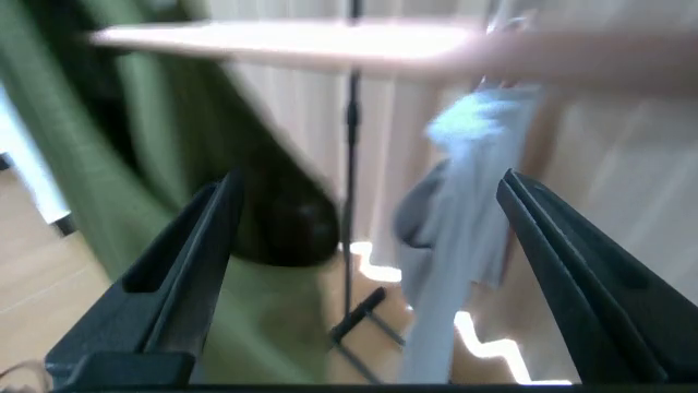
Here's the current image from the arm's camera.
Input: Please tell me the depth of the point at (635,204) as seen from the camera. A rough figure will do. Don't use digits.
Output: twenty-six inches
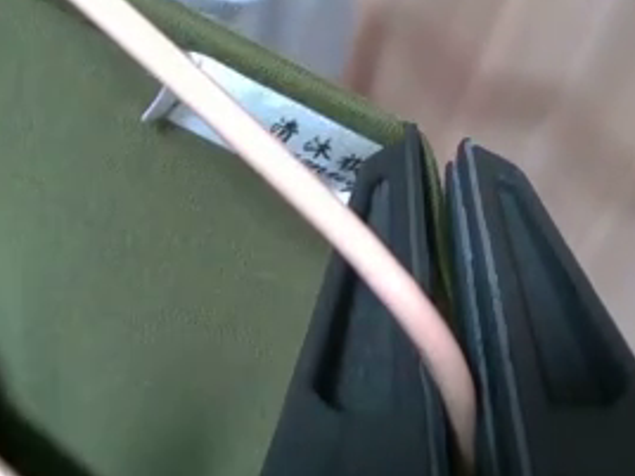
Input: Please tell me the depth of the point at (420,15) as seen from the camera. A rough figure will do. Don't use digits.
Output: thirty inches
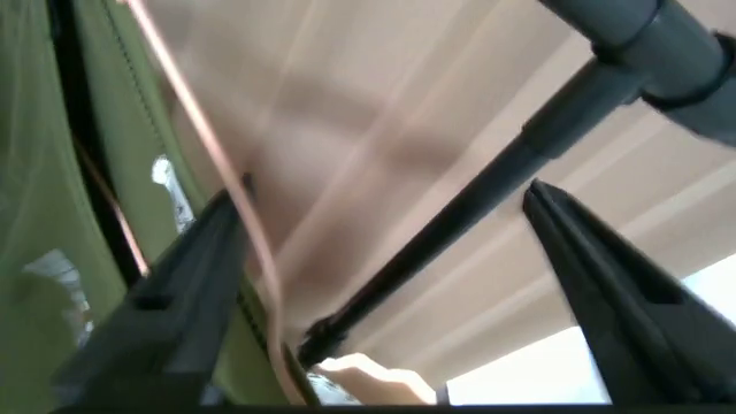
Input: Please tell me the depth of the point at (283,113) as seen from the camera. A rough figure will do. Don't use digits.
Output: twenty inches
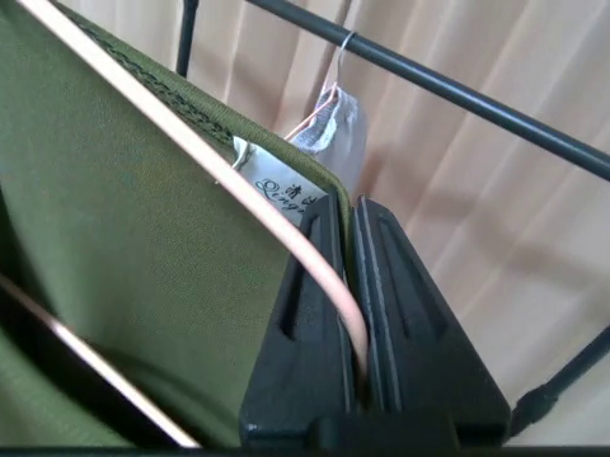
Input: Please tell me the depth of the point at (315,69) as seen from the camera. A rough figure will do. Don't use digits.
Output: thirty inches
